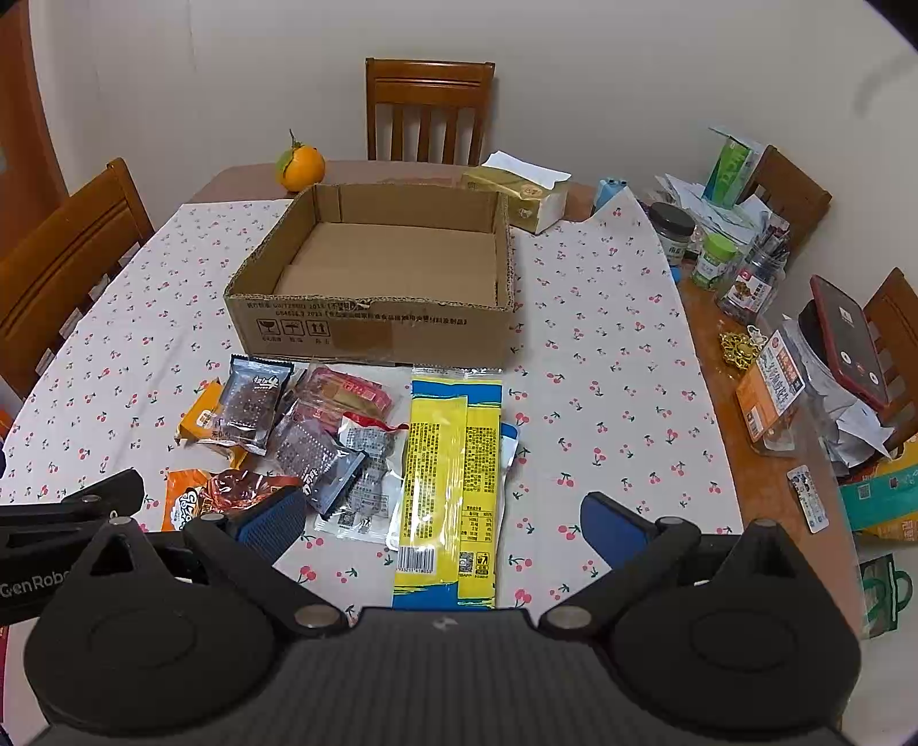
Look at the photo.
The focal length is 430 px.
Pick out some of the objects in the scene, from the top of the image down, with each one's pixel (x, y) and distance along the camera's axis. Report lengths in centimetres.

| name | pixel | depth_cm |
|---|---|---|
| wooden chair | [451, 86] | 102.4 |
| orange fruit | [301, 166] | 57.5 |
| tissue box | [533, 208] | 53.1 |
| black lid jar | [675, 228] | 49.2 |
| green lid jar | [718, 250] | 47.8 |
| cardboard box | [416, 274] | 46.9 |
| red snack packet | [326, 393] | 34.4 |
| dark snack packet | [245, 415] | 30.5 |
| orange snack packet | [195, 426] | 30.7 |
| yellow blue plastic package | [454, 428] | 30.3 |
| dark snack packet | [299, 446] | 30.8 |
| orange snack packet | [184, 488] | 29.5 |

